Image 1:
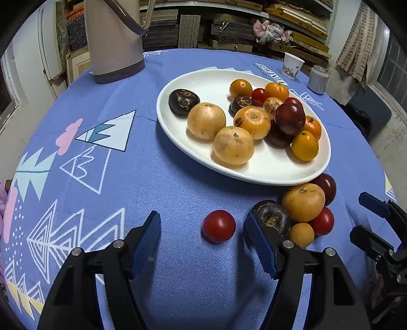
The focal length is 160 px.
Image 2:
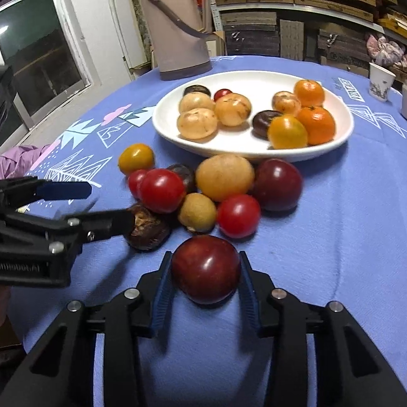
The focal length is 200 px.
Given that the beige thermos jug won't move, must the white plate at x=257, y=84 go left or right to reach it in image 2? left
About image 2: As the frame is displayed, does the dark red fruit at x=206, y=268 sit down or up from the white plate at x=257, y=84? down
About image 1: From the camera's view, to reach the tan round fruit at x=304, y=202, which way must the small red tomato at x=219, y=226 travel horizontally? right
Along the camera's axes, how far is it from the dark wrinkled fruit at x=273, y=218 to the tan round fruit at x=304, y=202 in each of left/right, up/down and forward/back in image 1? right 3.0 cm, up 1.3 cm, back 0.4 cm
